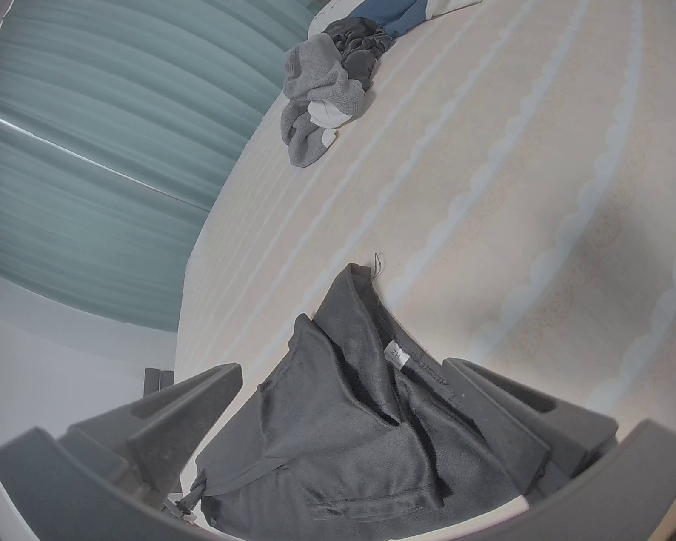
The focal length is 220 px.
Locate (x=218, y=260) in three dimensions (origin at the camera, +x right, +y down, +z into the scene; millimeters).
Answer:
(-370, -28, 633)

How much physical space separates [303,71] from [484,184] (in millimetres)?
349

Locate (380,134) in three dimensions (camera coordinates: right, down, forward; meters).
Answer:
(0.053, -0.165, 0.237)

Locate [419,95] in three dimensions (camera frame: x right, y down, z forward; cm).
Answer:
(9.8, -20.5, 20.6)

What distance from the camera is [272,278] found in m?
0.331

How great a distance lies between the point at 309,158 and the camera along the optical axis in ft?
1.114

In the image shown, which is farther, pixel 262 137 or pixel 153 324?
pixel 153 324

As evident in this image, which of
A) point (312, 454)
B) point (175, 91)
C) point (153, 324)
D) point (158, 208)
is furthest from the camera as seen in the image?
point (153, 324)

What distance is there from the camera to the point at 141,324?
6.167 feet

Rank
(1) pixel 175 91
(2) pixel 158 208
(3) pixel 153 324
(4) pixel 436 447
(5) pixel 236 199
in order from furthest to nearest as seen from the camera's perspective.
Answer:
(3) pixel 153 324, (2) pixel 158 208, (1) pixel 175 91, (5) pixel 236 199, (4) pixel 436 447

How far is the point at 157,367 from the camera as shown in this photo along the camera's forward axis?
1.766m

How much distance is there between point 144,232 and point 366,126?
1.869 metres

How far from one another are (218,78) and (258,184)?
1077mm

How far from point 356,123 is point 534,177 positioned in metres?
0.254

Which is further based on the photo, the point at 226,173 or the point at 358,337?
the point at 226,173

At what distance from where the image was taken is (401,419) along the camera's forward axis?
12.8 cm

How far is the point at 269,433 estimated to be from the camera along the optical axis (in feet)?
0.686

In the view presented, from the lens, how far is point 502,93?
132 mm

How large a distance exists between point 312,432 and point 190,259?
57.92 inches

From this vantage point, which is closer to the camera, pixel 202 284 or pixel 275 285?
pixel 275 285

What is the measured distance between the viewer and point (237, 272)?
462mm

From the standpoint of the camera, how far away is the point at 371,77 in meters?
0.295

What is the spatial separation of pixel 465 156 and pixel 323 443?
0.267 m
